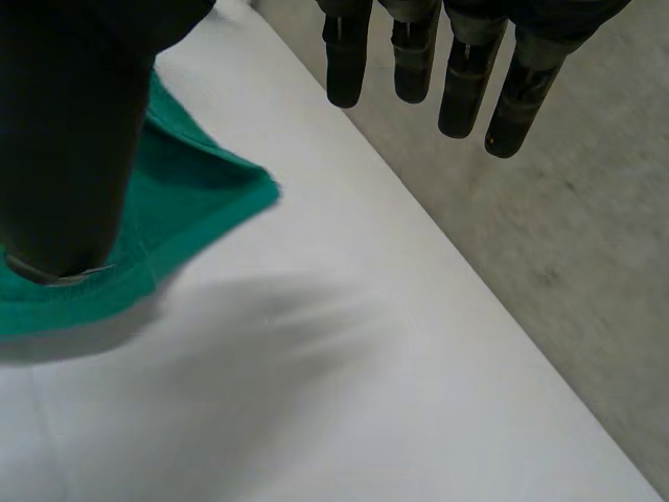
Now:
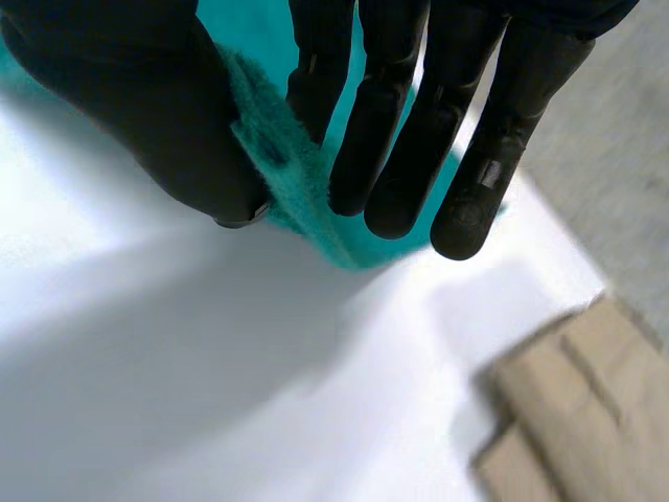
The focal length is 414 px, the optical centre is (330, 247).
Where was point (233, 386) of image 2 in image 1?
out of view
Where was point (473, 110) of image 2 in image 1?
[501, 302]
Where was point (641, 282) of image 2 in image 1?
out of view
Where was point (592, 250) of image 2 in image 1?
[646, 467]
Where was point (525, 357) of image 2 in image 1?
out of view
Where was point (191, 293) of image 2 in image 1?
out of view
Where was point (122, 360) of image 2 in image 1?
out of view
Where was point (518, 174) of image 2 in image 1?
[554, 373]
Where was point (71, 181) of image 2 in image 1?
out of view
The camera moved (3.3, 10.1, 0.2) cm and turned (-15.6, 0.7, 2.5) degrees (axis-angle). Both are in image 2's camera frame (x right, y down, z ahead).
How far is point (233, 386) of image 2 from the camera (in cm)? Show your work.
In image 1: out of view, so can't triangulate
Estimated depth ≈ 16.4 cm
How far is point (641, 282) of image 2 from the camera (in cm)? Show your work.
In image 1: out of view, so can't triangulate
Estimated depth ≈ 51.5 cm
